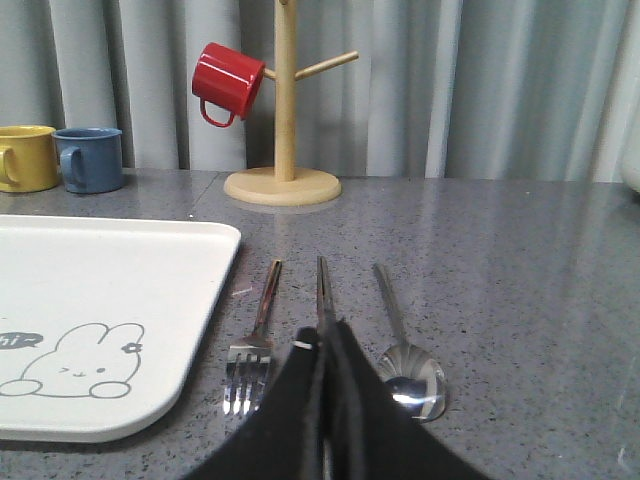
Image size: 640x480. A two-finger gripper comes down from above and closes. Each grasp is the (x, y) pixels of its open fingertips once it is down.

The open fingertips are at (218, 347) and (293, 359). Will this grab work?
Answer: Yes

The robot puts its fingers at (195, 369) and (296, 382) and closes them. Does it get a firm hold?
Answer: No

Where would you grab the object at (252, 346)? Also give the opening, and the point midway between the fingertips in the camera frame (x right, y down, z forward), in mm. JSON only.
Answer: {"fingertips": [[212, 361], [287, 361]], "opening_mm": 42, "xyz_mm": [-38, 76, 281]}

